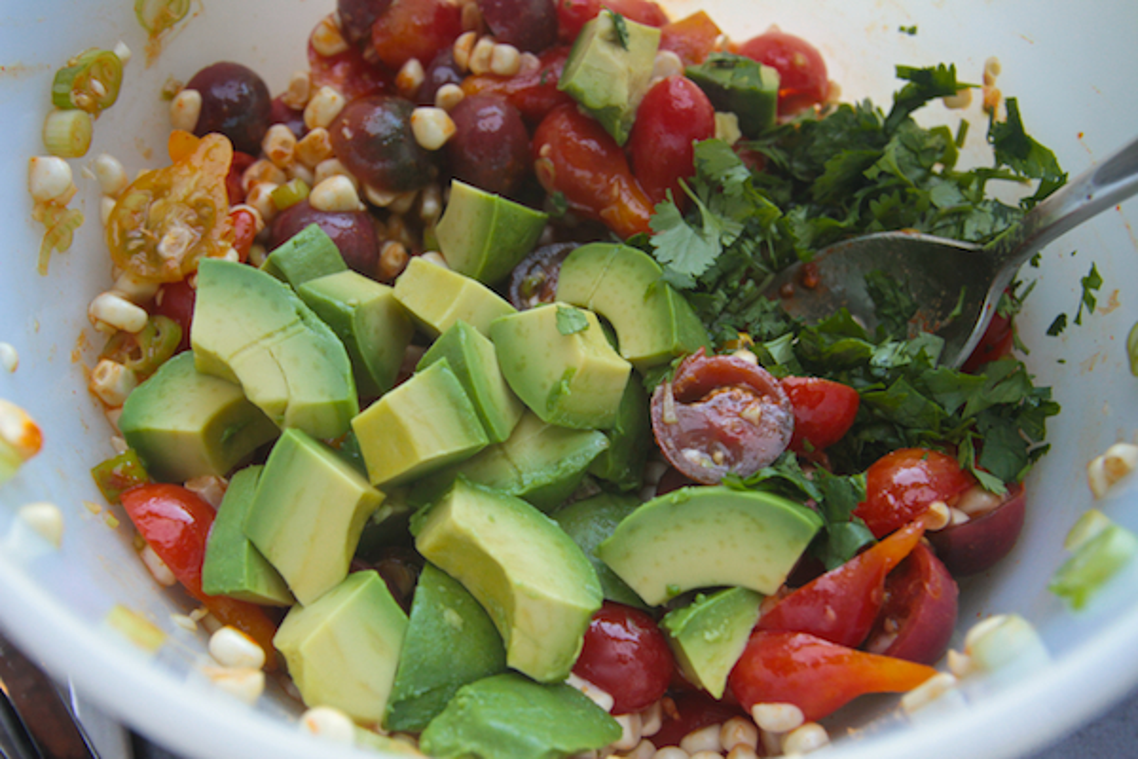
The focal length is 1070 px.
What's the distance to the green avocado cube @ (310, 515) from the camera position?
I'd estimate 17.5 cm.

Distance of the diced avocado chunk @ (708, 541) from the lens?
It's 18.0 cm away.

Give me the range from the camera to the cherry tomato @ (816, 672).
The camera is 17.5 cm from the cherry tomato @ (816, 672).

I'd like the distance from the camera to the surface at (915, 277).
21.7 cm.

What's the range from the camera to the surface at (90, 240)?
About 20.8 cm from the camera.

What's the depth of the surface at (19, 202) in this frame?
Looks like 19.4 cm.

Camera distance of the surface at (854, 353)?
20.4 cm.

